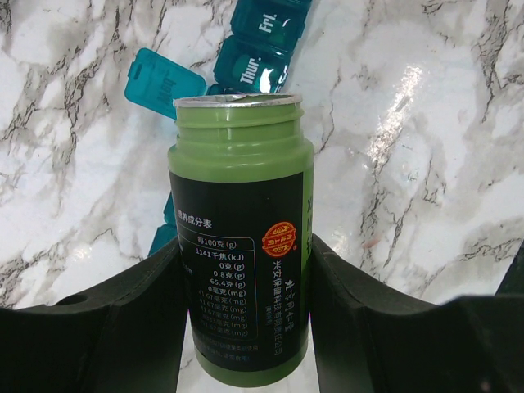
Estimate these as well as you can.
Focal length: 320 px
Q1. Quick check: the dark label wider than 2 cm?
A1. Yes

Q2. how far apart the dark label at pixel column 239, row 228 and the green bottle at pixel column 241, row 157
Use a full sentence.
A2. distance from the dark label at pixel column 239, row 228 to the green bottle at pixel column 241, row 157 is roughly 2.1 cm

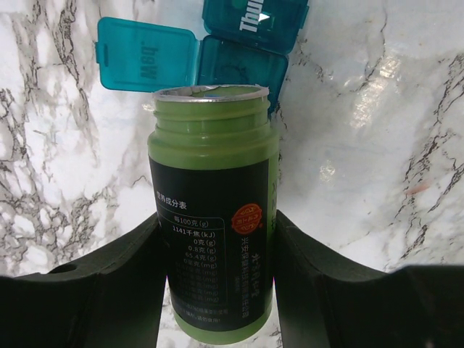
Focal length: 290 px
Q3. Quick check: the black label wider than 2.4 cm?
A3. Yes

Q4. how far apart the green bottle at pixel column 213, row 143 and the black label at pixel column 212, row 210
Use a full sentence.
A4. distance from the green bottle at pixel column 213, row 143 to the black label at pixel column 212, row 210 is roughly 2.3 cm

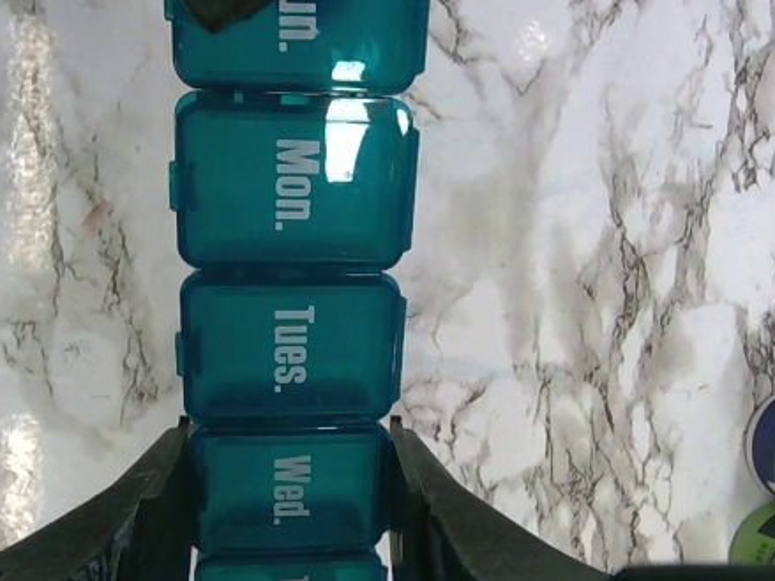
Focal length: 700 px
Q5. Quick check: the teal pill organizer at pixel column 295, row 181 wider than 1 cm?
A5. Yes

